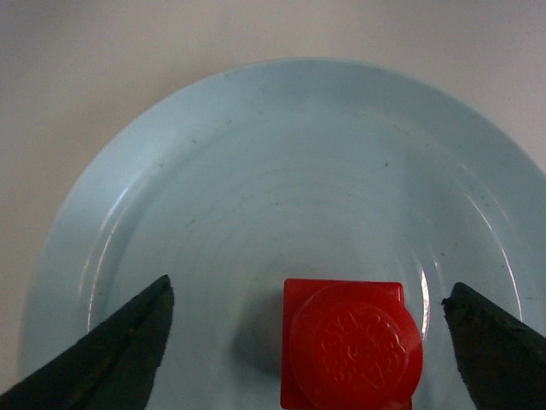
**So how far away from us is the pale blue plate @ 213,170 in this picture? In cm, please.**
Depth: 14 cm.

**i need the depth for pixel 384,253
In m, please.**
The camera is 0.13 m from pixel 384,253.

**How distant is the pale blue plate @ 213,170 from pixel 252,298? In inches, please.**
Around 2 in.

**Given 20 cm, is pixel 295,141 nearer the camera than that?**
Yes

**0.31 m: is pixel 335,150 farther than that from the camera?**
No

